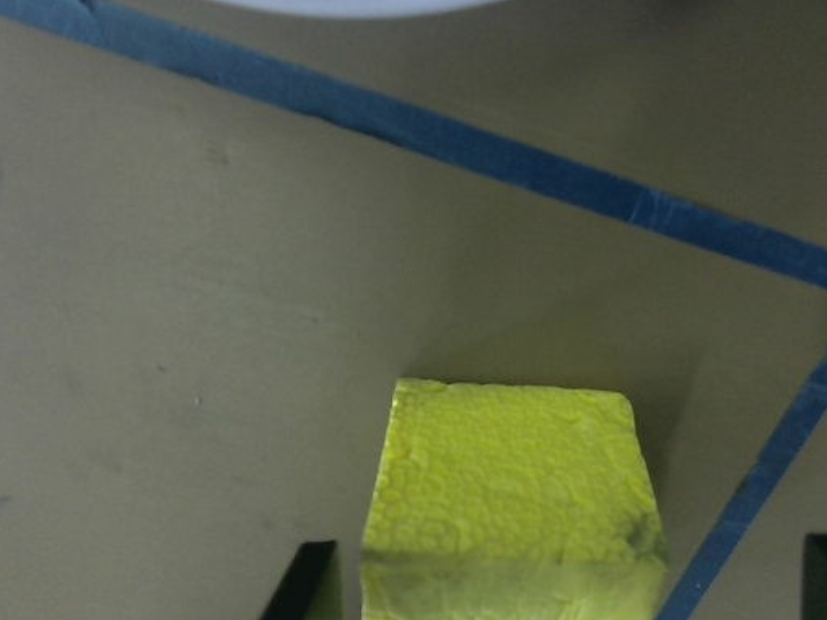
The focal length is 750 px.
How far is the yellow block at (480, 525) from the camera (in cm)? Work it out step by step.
Physical size ≈ 5.8 cm
Edge pixels: (367, 525), (661, 525)
Apparent size = 661 - 367 = 294 px
Distance from the camera = focal length × physical size / apparent size = 750 × 5.8 / 294 = 14.8 cm
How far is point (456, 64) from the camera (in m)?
0.156
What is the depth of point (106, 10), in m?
0.150
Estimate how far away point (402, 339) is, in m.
0.185
